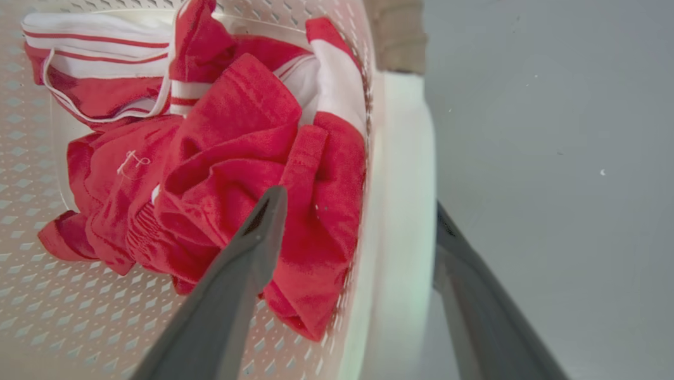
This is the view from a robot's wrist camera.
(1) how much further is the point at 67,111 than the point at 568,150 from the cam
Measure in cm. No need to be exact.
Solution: ~5 cm
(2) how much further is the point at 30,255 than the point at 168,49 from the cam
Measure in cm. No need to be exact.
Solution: ~4 cm
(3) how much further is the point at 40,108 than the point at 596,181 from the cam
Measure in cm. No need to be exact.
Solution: ~4 cm
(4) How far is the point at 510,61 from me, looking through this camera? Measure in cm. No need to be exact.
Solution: ~20 cm
